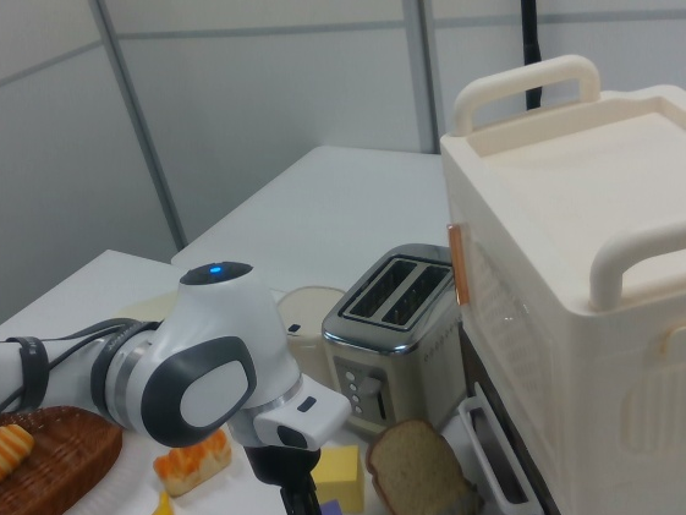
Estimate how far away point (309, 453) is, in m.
0.751
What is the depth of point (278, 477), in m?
0.744
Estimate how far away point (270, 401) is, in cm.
70.2
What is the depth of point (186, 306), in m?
0.657
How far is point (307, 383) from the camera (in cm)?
73.2
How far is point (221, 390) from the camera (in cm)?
64.2
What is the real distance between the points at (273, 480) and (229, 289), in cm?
21.5
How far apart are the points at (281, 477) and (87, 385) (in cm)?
21.3
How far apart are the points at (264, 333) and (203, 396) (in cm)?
8.8
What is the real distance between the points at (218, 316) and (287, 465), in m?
0.183
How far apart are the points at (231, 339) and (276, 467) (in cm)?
16.0
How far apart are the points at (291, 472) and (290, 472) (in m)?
0.001
